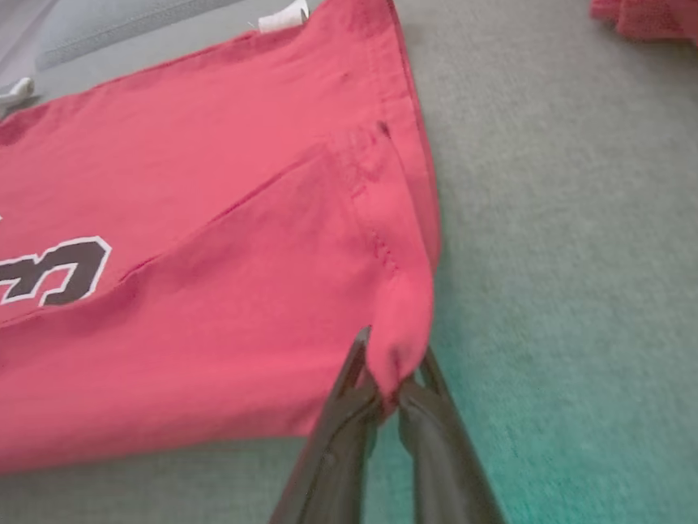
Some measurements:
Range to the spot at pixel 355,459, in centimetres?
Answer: Close to 6.5 cm.
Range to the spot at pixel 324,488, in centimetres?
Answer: 5.9 cm or so.
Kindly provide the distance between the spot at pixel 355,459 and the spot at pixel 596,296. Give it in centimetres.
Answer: Close to 9.9 cm.
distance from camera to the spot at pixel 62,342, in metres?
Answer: Depth: 0.152 m.
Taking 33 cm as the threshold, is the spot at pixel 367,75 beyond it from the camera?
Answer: no
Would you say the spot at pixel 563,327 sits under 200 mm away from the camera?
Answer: yes
